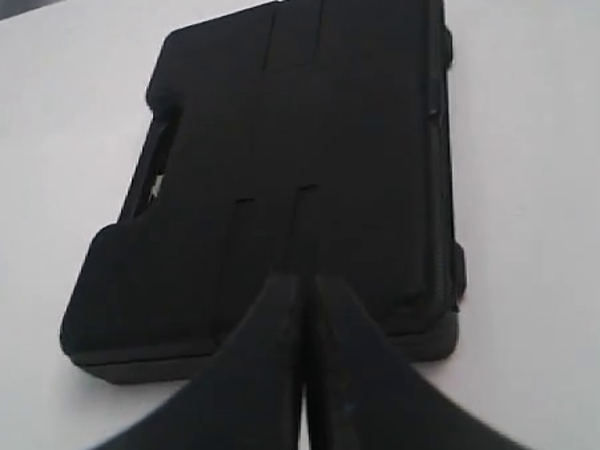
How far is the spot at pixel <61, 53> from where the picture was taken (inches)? About 26.8 inches.
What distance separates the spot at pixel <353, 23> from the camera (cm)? Roughly 42.4 centimetres.
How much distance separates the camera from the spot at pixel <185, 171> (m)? Roughly 0.412 metres from the viewpoint.
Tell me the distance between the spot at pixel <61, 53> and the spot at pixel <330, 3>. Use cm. I get 36.0 centimetres.
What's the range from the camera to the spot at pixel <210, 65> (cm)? It's roughly 46.5 centimetres from the lens.
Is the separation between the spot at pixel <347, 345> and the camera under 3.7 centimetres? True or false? False
